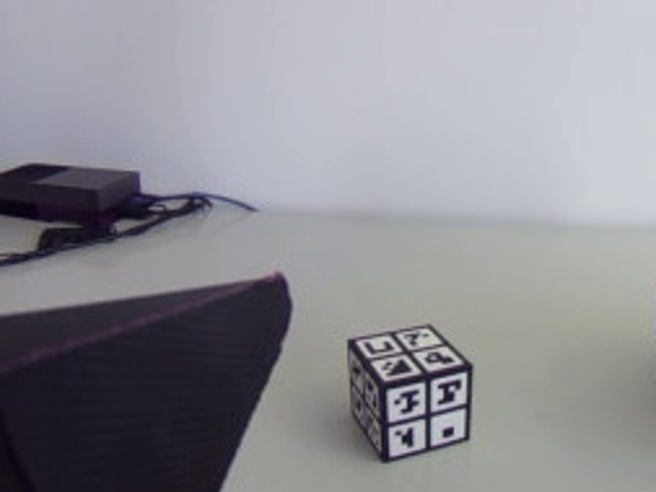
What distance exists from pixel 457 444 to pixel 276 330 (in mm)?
295

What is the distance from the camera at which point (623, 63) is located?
0.669m

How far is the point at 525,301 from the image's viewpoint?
550 mm

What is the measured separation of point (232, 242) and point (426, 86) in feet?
1.069

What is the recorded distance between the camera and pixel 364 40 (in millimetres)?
753

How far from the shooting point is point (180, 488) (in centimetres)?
7.7

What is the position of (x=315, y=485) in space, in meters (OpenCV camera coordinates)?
(-0.014, 0.144, 0.335)

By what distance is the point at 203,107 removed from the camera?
2.794ft

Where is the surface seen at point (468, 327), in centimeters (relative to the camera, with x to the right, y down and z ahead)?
(12.2, 7.4, 51.1)

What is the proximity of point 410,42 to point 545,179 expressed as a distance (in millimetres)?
262

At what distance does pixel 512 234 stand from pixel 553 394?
37.1cm

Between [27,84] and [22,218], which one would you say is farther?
[27,84]

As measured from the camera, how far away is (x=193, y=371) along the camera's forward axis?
8.1 centimetres

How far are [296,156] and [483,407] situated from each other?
0.522 meters

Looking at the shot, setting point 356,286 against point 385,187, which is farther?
point 385,187

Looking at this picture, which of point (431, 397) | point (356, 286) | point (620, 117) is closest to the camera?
point (431, 397)

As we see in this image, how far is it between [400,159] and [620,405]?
49.5 cm

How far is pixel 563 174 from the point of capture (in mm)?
742

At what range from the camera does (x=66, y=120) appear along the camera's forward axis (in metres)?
0.935

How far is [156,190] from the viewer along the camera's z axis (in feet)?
3.023

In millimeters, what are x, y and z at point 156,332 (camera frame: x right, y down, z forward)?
(-23, 12, 74)

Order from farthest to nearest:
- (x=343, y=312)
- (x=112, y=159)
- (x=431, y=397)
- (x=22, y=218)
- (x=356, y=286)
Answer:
(x=112, y=159) → (x=22, y=218) → (x=356, y=286) → (x=343, y=312) → (x=431, y=397)
